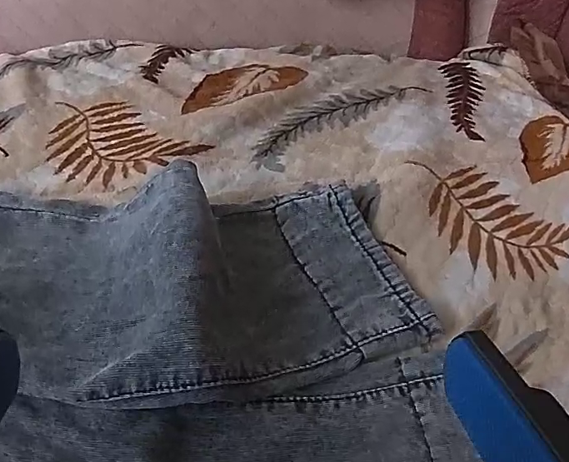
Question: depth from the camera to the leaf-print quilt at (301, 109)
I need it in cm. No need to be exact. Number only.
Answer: 55

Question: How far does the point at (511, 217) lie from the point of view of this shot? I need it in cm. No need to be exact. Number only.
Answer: 44

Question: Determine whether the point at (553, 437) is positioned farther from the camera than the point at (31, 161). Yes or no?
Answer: No.

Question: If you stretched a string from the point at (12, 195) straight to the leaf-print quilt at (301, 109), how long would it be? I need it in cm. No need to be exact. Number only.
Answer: 31

